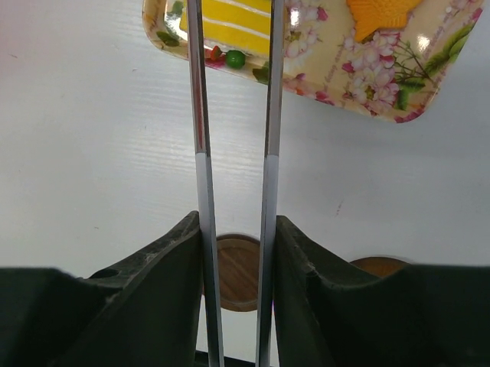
If the orange sweet at pixel (373, 14) and the yellow cake at pixel (237, 24) swapped places, would the orange sweet at pixel (373, 14) end up farther right in the picture?
No
To decrease the gap between the orange sweet at pixel (373, 14) and the yellow cake at pixel (237, 24) by moving only the orange sweet at pixel (373, 14), do I sweep it left or right in the image?
Left
